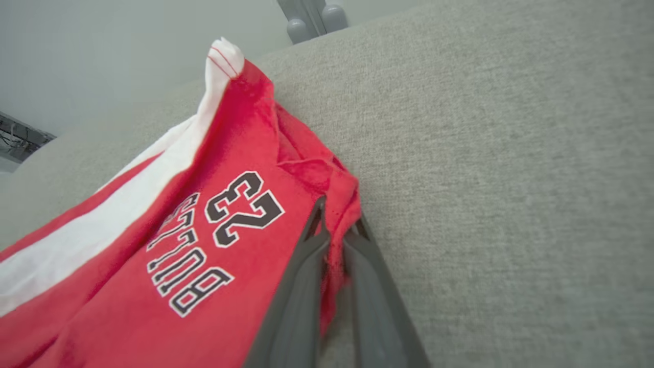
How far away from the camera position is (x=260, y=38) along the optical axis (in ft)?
1.585

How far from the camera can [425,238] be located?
105 millimetres

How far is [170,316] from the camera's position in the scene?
0.110m

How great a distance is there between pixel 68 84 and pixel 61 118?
0.634 ft

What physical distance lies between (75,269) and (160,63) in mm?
557

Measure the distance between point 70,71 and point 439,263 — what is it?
851mm

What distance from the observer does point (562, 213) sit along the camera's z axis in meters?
0.093

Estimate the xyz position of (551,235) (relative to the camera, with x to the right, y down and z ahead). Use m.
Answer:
(0.083, 0.019, 0.091)

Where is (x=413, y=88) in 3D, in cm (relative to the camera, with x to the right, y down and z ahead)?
(5.1, -5.6, 14.8)

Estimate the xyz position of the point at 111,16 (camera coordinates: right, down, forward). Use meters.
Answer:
(-0.401, -0.313, 0.447)

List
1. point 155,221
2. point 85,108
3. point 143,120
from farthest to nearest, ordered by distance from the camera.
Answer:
1. point 85,108
2. point 143,120
3. point 155,221

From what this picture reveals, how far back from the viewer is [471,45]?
0.150 meters

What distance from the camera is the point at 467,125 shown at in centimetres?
12.3

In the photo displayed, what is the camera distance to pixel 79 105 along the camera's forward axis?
668 mm

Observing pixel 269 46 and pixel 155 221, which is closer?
pixel 155 221

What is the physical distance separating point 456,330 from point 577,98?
0.381 feet

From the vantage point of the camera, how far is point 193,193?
0.483 feet

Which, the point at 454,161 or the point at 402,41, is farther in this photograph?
the point at 402,41

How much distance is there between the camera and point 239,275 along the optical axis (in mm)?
113

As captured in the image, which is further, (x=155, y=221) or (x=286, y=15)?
(x=286, y=15)

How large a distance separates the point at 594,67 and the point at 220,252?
20.2cm

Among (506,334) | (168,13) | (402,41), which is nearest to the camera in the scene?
(506,334)

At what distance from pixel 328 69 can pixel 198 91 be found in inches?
5.39
